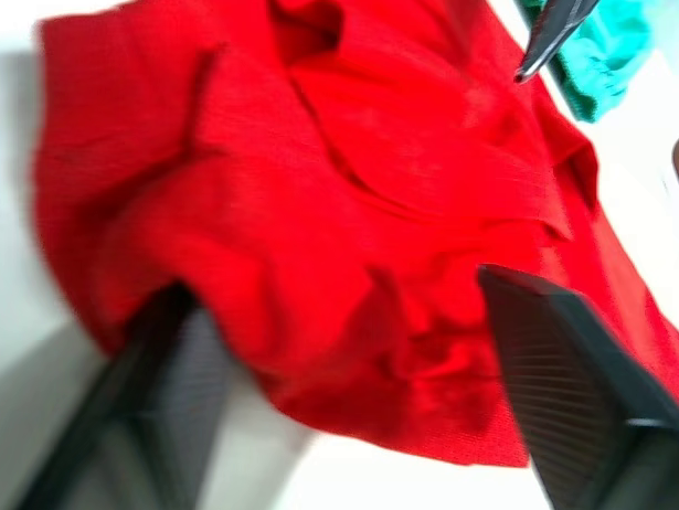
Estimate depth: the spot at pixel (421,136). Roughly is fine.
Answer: around 15 centimeters
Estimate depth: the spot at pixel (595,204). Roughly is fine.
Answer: around 26 centimeters
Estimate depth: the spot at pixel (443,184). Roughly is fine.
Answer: around 15 centimeters
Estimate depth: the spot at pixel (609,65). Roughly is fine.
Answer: around 32 centimeters
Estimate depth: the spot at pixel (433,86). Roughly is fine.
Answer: around 16 centimeters
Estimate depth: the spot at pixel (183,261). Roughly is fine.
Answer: around 7 centimeters
